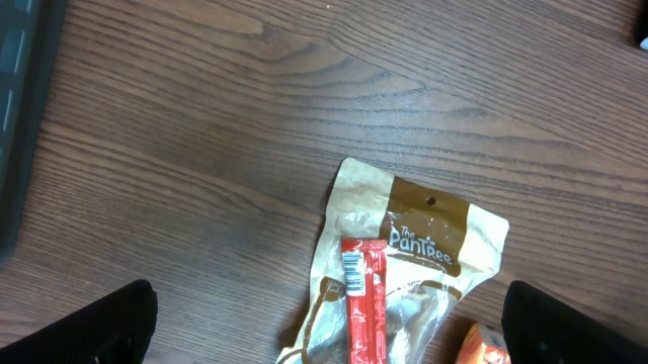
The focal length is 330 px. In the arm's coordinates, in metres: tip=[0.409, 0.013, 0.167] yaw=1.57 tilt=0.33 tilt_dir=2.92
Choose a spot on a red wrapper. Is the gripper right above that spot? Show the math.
Red wrapper: pixel (362, 251)
Spot straight below the gripper: (307, 195)
Offset right in the picture ≈ 0.040 m
Offset up in the picture ≈ -0.037 m
Picture right, in the arm's axes = (cos(yaw), sin(yaw)) = (cos(1.57), sin(1.57)) = (0.001, 1.000)
Picture up, in the arm's axes = (-sin(yaw), cos(yaw)) = (-1.000, 0.001)
Move = offset right × picture right + offset up × picture up = 0.040 × (0.001, 1.000) + (-0.037) × (-1.000, 0.001) = (0.037, 0.040) m
Target = tip + move = (0.409, 0.013) + (0.037, 0.040) = (0.446, 0.053) m
Distance to move = √(0.037² + 0.040²) = 0.054 m
Lined up (within 0.02 m)? 0.054 ≥ 0.02, so no
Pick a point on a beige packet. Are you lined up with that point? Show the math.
Beige packet: pixel (443, 234)
Spot straight below the gripper: (307, 195)
Offset right in the picture ≈ 0.106 m
Offset up in the picture ≈ -0.027 m
Picture right, in the arm's axes = (cos(yaw), sin(yaw)) = (cos(1.57), sin(1.57)) = (0.001, 1.000)
Picture up, in the arm's axes = (-sin(yaw), cos(yaw)) = (-1.000, 0.001)
Move = offset right × picture right + offset up × picture up = 0.106 × (0.001, 1.000) + (-0.027) × (-1.000, 0.001) = (0.027, 0.106) m
Target = tip + move = (0.409, 0.013) + (0.027, 0.106) = (0.436, 0.119) m
Distance to move = √(0.027² + 0.106²) = 0.109 m
Lined up (within 0.02 m)? 0.109 ≥ 0.02, so no
